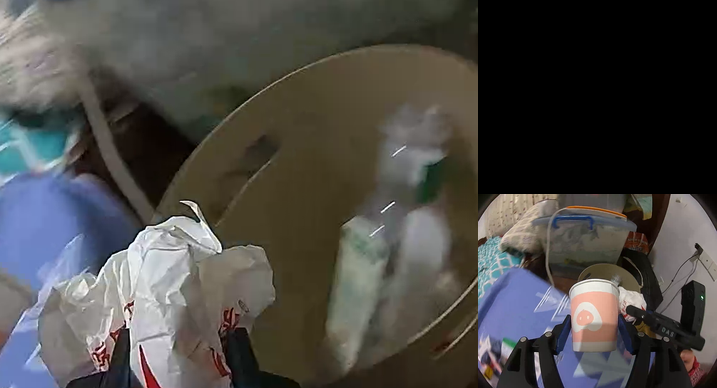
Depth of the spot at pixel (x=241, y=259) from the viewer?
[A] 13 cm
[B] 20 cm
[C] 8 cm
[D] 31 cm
A
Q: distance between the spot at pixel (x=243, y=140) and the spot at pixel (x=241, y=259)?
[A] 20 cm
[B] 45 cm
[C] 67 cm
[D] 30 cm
A
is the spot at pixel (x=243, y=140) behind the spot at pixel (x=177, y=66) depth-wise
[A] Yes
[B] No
B
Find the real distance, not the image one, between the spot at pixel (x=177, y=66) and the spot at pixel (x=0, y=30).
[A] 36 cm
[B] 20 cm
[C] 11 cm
A
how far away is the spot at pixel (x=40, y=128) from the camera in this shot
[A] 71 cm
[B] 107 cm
A
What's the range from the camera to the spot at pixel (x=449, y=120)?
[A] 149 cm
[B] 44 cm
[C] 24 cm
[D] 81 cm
C
